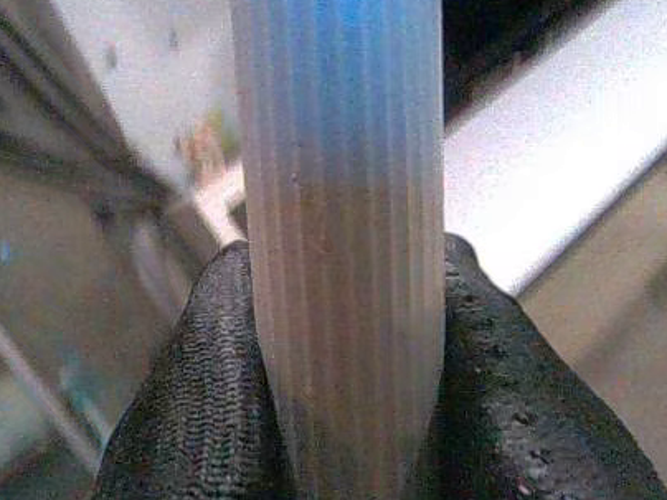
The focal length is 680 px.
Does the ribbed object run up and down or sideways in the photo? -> The ribbed object runs up and down in the photo.
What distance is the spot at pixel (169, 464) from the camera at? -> The distance from the camera to the spot at pixel (169, 464) comes out to 5.7 cm.
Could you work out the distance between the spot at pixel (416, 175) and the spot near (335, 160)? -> Between the spot at pixel (416, 175) and the spot near (335, 160), the distance is 0.8 cm.
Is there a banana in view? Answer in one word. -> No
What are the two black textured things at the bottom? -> They are the fingers of a gripper.
